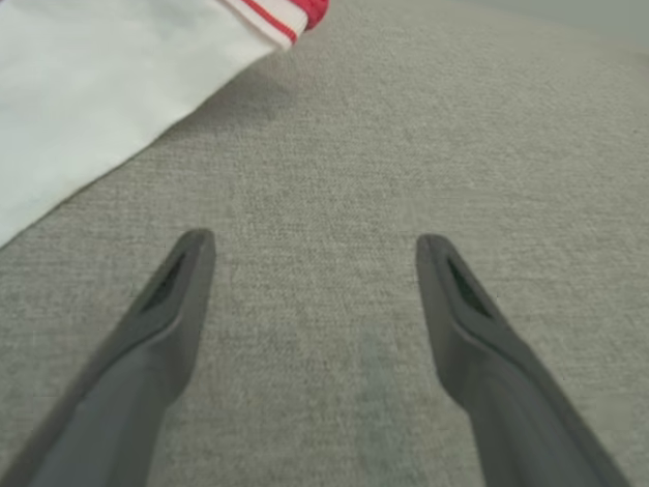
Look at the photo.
The spot at (93, 267) has a depth from the camera of 10.6 centimeters.
In the real scene, the spot at (601, 403) and the spot at (151, 419) are separated by 10.4 centimeters, point to point.
Measured point to point, the spot at (232, 404) and the spot at (93, 267) are 4.2 centimeters apart.
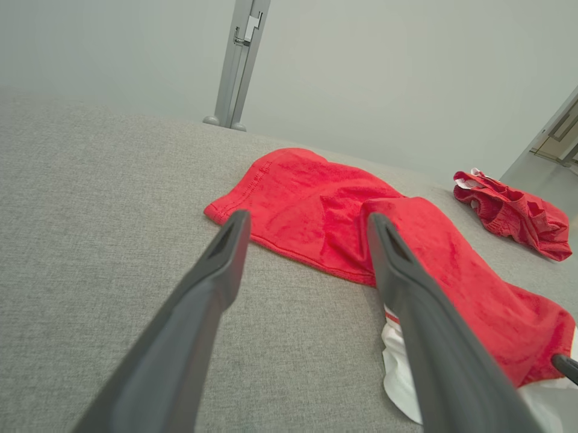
The spot at (111, 61) has a depth from the camera of 57.5 centimeters.
In the real scene, the spot at (435, 100) and the spot at (43, 70) are separated by 88.6 centimeters, point to point.
Measured point to point, the spot at (376, 89) and the spot at (93, 241) are 70.0 centimeters apart.
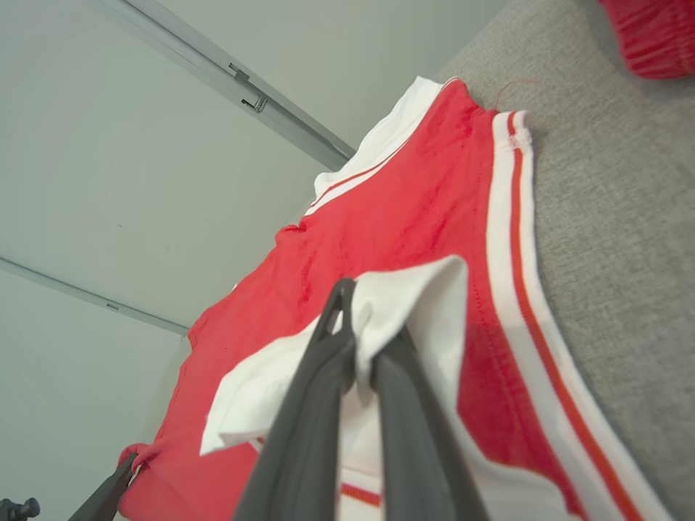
The spot at (481, 339) has a depth from the camera of 11.5 centimeters.
In the real scene, the spot at (5, 359) and the spot at (138, 118) are separated by 92.3 centimeters, point to point.
Measured point to point, the spot at (673, 438) and the spot at (583, 441) are 1.8 centimeters apart.
